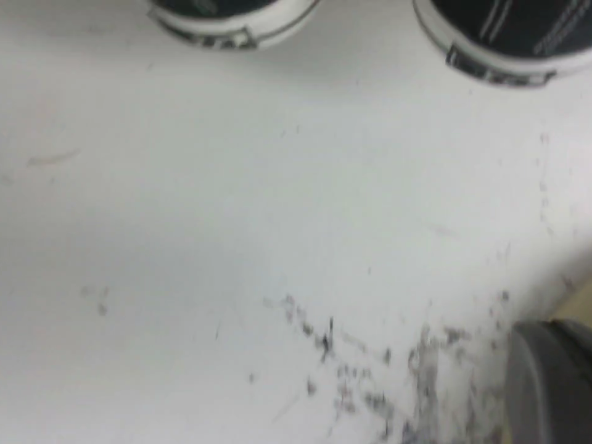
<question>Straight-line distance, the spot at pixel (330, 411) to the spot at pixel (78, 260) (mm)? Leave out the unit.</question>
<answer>136</answer>
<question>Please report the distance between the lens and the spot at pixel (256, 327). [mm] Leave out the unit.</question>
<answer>254</answer>
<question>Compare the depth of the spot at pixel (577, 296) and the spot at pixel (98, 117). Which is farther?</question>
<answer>spot at pixel (98, 117)</answer>
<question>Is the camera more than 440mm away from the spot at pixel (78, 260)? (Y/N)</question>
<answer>N</answer>
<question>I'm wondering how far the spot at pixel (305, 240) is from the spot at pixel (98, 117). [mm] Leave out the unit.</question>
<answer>115</answer>
